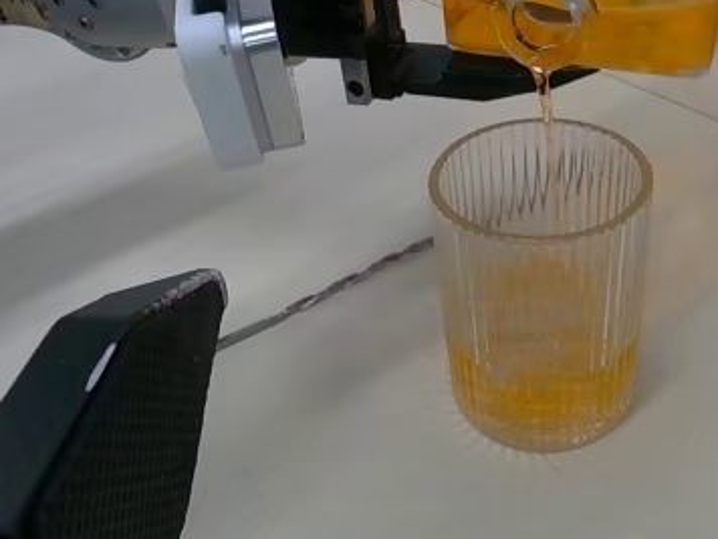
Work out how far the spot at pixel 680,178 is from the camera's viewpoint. 379 mm
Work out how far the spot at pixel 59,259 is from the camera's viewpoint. 395 mm
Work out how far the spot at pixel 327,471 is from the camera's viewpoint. 279 mm
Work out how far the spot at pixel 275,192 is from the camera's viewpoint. 416 mm
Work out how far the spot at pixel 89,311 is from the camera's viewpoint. 82 mm
